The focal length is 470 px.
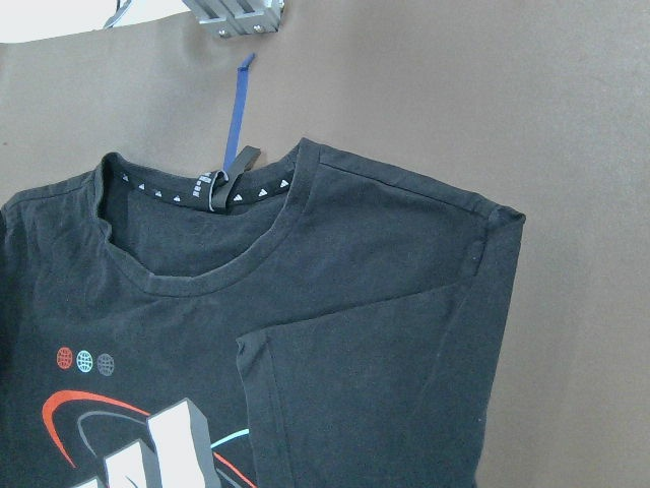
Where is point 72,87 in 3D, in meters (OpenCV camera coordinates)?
(-0.248, -0.151, 0.458)

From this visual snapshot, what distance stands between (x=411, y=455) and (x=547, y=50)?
0.265m

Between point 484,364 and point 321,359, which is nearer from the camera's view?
point 484,364

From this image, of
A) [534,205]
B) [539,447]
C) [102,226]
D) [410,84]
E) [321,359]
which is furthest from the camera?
[102,226]

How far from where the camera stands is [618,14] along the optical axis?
0.942 ft

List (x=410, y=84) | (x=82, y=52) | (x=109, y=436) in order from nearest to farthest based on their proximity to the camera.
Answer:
(x=410, y=84)
(x=109, y=436)
(x=82, y=52)

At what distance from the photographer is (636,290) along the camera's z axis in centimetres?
25.6

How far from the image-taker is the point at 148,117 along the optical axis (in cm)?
41.5

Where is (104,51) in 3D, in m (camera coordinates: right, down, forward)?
(-0.214, -0.184, 0.451)

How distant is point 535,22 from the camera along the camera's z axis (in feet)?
1.000

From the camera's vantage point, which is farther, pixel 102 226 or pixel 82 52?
pixel 82 52

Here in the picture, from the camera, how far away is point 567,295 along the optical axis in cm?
26.9

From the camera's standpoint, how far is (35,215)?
1.413ft

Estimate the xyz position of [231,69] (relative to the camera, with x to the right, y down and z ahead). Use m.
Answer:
(-0.079, -0.143, 0.389)

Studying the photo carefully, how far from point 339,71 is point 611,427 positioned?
28.6 cm

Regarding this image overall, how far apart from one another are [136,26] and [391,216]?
1.034ft

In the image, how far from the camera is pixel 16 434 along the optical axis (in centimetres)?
38.7

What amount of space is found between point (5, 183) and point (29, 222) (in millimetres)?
75

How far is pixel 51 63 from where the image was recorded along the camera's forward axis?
0.477 meters

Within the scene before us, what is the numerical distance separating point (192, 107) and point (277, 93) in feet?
0.265

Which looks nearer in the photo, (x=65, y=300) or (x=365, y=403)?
(x=365, y=403)

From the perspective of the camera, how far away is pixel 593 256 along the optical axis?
0.877 feet

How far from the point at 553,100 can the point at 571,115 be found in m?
0.015
